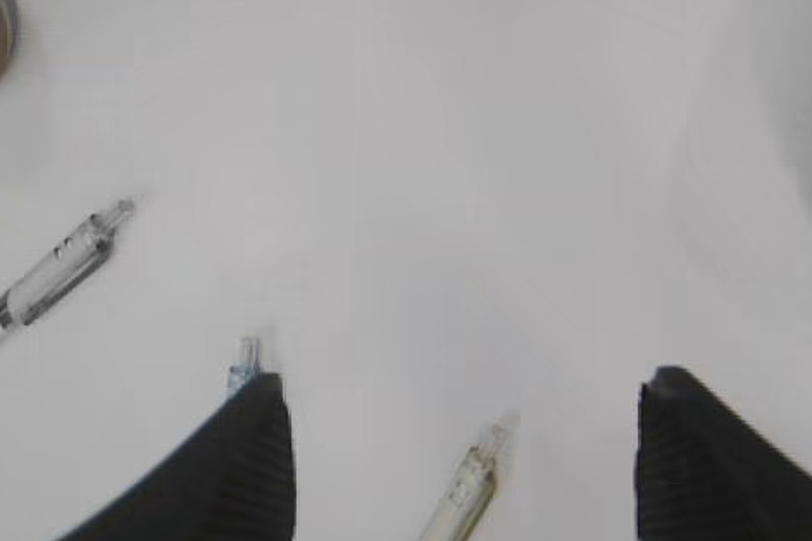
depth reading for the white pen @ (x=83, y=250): 31.1 cm
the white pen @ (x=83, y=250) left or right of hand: left
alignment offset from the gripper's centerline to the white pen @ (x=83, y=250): 13.5 cm to the left; 6.7 cm down
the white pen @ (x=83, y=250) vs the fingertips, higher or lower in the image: higher
